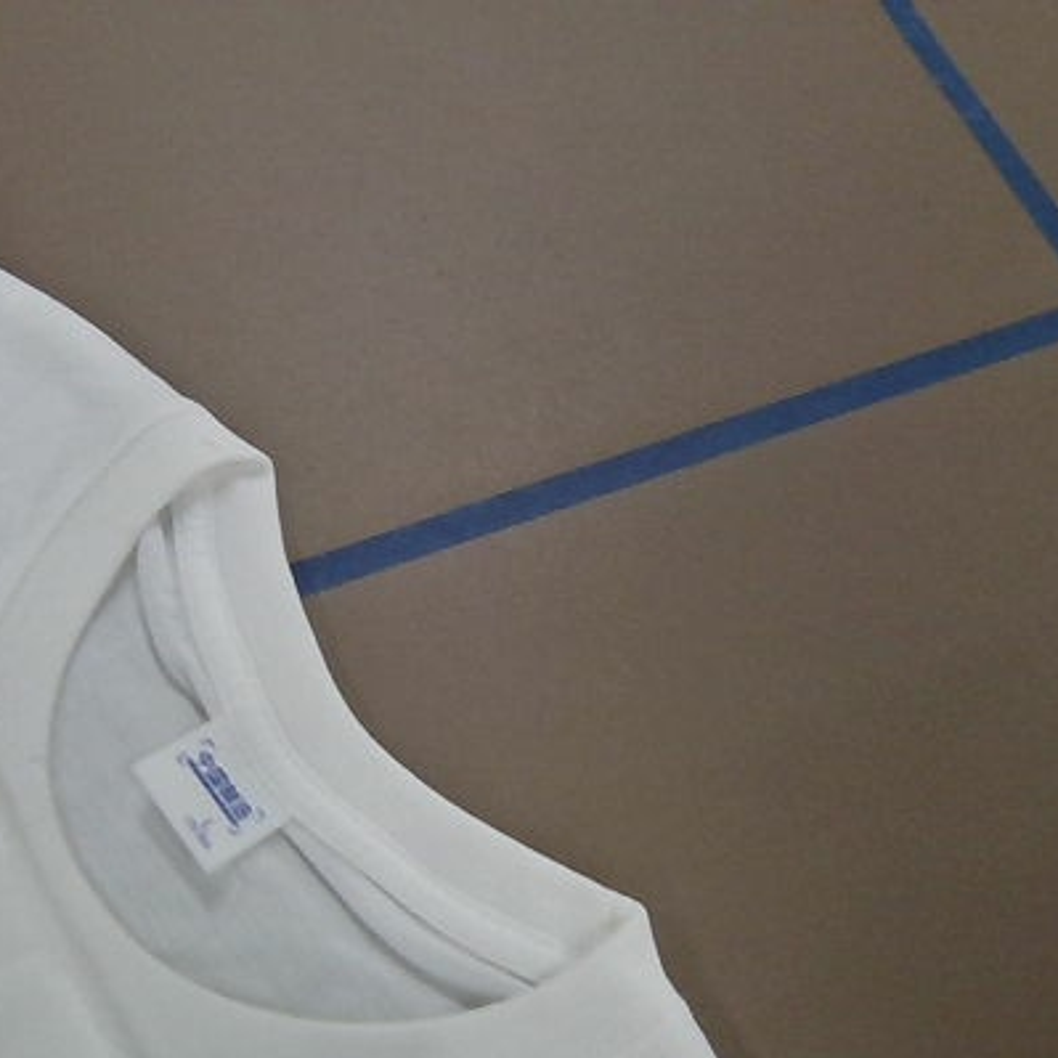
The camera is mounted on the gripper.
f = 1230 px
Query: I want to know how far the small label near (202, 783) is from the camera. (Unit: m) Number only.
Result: 0.287
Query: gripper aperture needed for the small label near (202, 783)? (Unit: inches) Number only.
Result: 0.9
